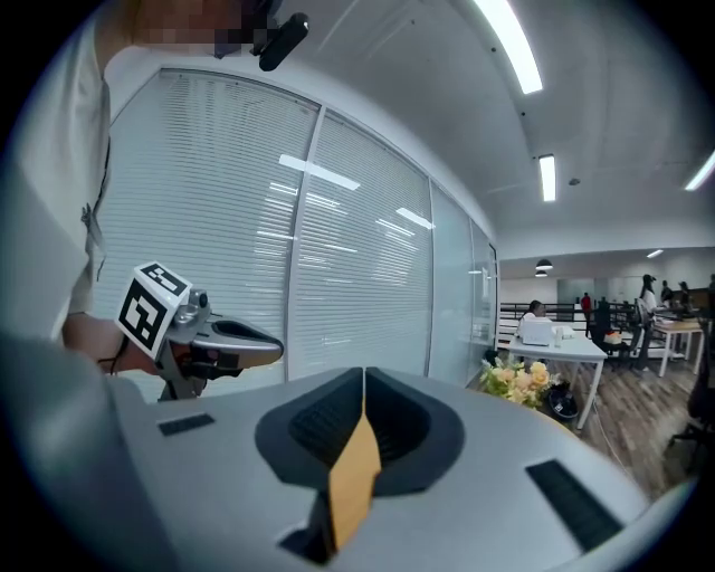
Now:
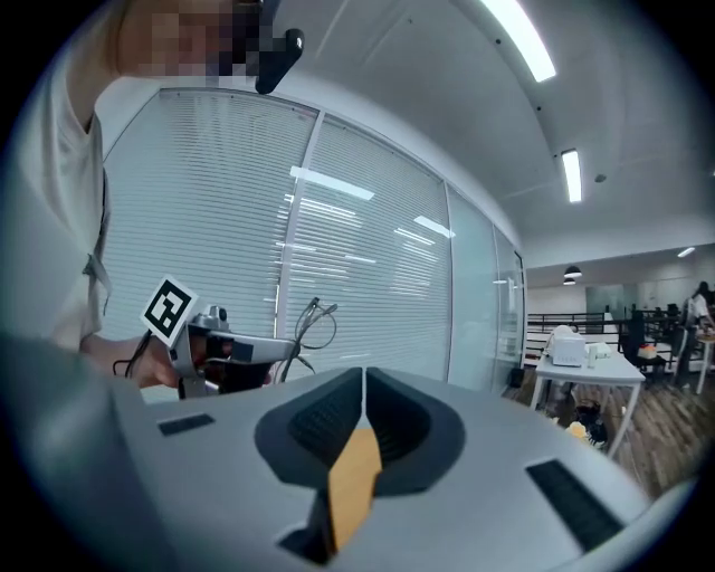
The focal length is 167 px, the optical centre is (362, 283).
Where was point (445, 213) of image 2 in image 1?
[428, 207]
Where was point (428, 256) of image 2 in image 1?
[409, 246]
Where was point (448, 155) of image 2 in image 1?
[433, 153]
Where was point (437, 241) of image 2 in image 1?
[418, 233]
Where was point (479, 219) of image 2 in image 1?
[458, 213]
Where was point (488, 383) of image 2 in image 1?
[465, 364]
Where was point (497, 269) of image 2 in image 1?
[473, 260]
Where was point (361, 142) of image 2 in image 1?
[357, 138]
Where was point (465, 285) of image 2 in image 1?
[444, 271]
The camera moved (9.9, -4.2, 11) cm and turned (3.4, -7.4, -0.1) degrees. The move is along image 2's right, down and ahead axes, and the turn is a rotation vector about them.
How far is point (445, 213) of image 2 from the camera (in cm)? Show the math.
Match in image 1: (428, 207)
Lens distortion: too large to triangulate
Estimated depth ≈ 120.7 cm
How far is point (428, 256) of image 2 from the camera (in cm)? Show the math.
Match in image 1: (409, 246)
Lens distortion: small
Without the rotation = (409, 246) rotated by (-3.4, 7.4, 0.1) degrees = (433, 255)
Disparity in x = 433 - 428 = 5 px, too small to triangulate
Estimated depth ≈ 104.2 cm
